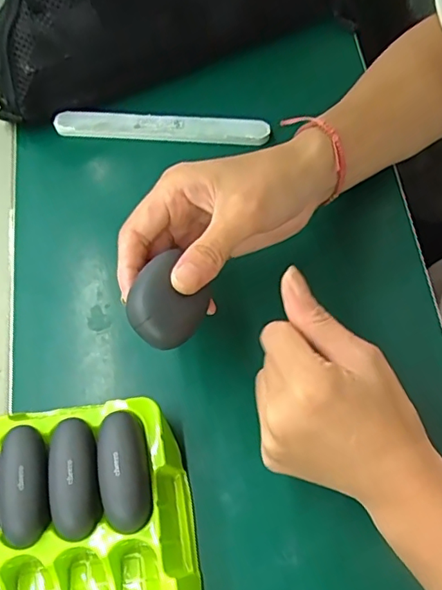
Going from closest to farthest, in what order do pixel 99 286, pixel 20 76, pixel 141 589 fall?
pixel 141 589, pixel 99 286, pixel 20 76

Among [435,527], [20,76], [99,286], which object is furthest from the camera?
[20,76]

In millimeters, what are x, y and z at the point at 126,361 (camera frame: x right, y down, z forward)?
(-66, 48, 356)

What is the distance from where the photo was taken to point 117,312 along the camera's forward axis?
378 mm

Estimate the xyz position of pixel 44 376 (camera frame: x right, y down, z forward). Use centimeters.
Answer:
(-12.2, 5.8, 35.1)

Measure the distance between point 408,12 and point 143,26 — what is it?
1.07 metres

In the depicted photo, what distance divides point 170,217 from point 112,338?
0.338 feet

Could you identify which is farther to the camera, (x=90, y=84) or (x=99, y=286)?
(x=90, y=84)

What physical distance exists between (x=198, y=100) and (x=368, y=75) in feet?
0.59

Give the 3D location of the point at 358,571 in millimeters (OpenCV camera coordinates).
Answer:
(83, 167, 286)

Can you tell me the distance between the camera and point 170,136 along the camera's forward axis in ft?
1.46

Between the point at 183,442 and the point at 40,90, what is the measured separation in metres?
0.30

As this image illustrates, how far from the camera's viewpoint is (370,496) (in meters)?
0.26

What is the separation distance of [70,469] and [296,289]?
0.514 ft

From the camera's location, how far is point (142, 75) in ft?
1.54

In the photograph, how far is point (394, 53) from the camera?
419mm

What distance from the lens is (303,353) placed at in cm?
25.8

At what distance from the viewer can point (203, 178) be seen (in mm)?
306

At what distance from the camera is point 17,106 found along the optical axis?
43.9 cm

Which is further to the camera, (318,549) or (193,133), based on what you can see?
(193,133)

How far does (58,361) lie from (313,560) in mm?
215

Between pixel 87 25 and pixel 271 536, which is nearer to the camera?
pixel 271 536

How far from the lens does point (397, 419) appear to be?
9.80 inches
